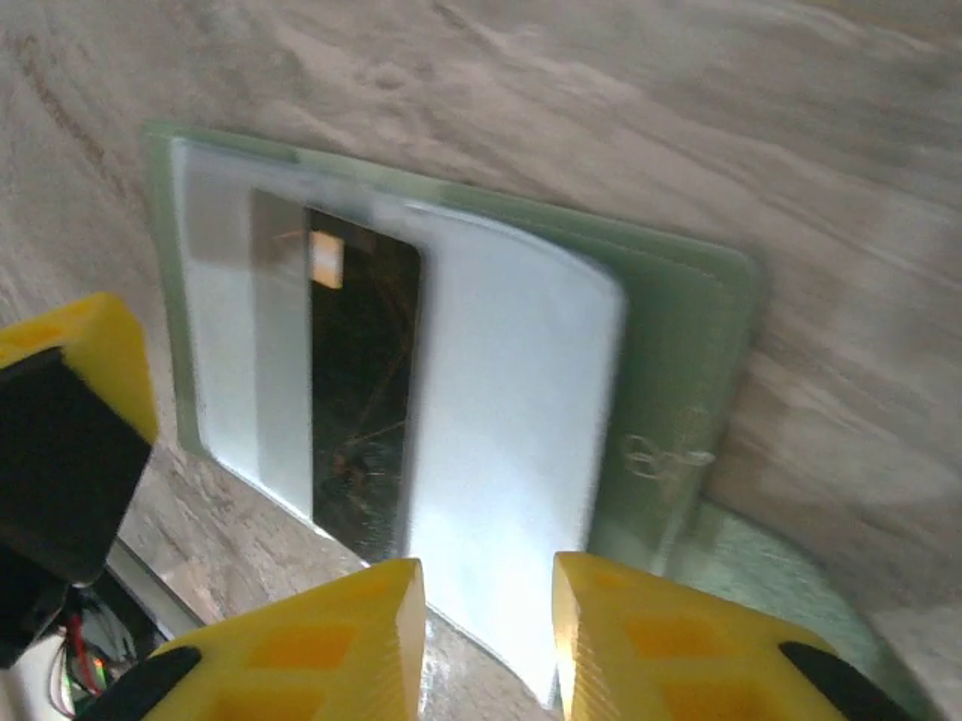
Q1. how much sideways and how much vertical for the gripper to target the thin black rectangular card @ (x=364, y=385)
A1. 1.1 inches left; 0.4 inches up

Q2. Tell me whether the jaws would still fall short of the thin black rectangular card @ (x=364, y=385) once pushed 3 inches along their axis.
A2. No

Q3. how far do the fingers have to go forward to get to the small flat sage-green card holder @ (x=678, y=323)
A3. 0.7 inches

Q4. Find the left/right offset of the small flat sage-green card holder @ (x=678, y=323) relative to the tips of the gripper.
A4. 1.2 inches right

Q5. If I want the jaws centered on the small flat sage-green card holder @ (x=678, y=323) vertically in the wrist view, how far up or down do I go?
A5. 1.5 inches up

